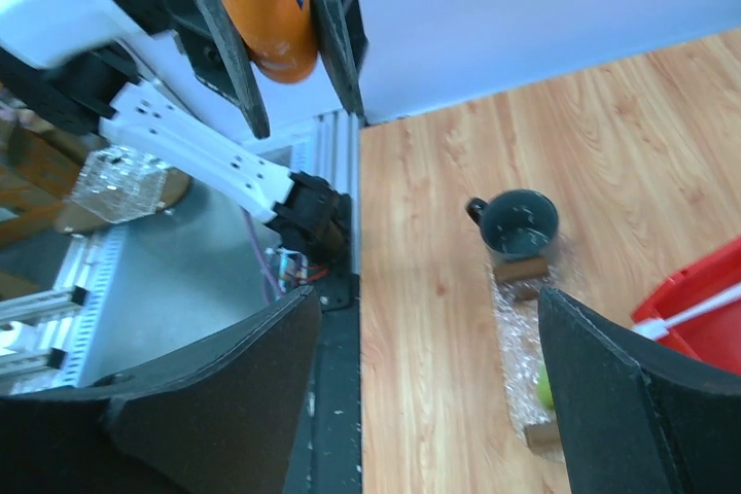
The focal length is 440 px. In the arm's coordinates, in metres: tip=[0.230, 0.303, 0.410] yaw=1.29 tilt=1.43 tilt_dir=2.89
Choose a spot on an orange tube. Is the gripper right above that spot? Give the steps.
Orange tube: at (274, 21)
Going straight down, the gripper lands at: (501, 446)
Gap right in the image: about -0.029 m
Gap up in the image: about 0.067 m
Image right, in the arm's axes = (cos(yaw), sin(yaw)) = (cos(1.29), sin(1.29)) = (0.277, 0.961)
Image up, in the arm's axes = (-sin(yaw), cos(yaw)) = (-0.961, 0.277)
Move = gap right * image right + gap up * image up = -0.029 * (0.277, 0.961) + 0.067 * (-0.961, 0.277) = (-0.072, -0.009) m
Goal = tip + move = (0.230, 0.303) + (-0.072, -0.009) = (0.158, 0.294) m
Length of the move = sqrt((-0.072)^2 + (-0.009)^2) = 0.073 m
Lined up (within 0.02 m)? 0.073 >= 0.02, so no
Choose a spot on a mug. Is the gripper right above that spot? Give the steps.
Mug: at (516, 220)
Going straight down, the gripper lands at: (501, 446)
Gap right in the image: about 0.045 m
Gap up in the image: about 0.264 m
Image right, in the arm's axes = (cos(yaw), sin(yaw)) = (cos(1.29), sin(1.29)) = (0.277, 0.961)
Image up, in the arm's axes = (-sin(yaw), cos(yaw)) = (-0.961, 0.277)
Move = gap right * image right + gap up * image up = 0.045 * (0.277, 0.961) + 0.264 * (-0.961, 0.277) = (-0.241, 0.116) m
Goal = tip + move = (0.230, 0.303) + (-0.241, 0.116) = (-0.011, 0.419) m
Length of the move = sqrt((-0.241)^2 + 0.116^2) = 0.267 m
Lined up (within 0.02 m)? 0.267 >= 0.02, so no
